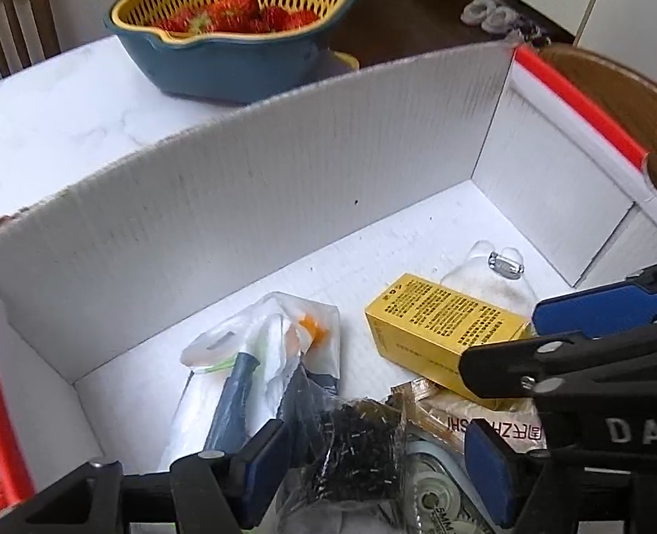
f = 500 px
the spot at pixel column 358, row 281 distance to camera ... 27.2 cm
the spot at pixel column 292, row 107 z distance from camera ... 19.8 cm
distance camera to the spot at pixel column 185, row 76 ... 32.3 cm
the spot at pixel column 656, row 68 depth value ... 138.2 cm
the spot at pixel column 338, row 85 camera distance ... 20.2 cm
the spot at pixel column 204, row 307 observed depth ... 25.8 cm
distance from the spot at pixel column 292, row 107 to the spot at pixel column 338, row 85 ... 2.2 cm
